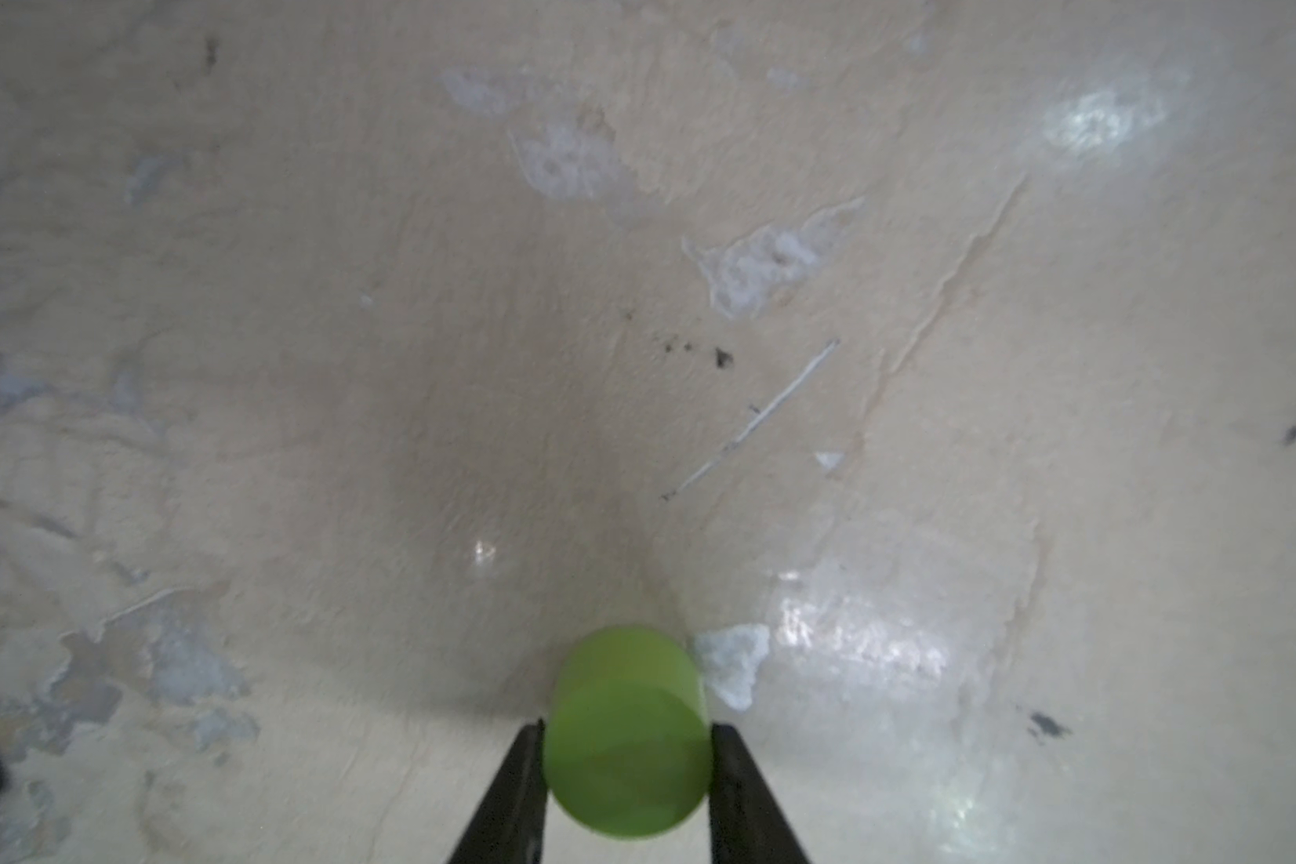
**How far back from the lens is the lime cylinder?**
8.9cm

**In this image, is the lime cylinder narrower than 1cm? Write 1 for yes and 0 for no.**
0

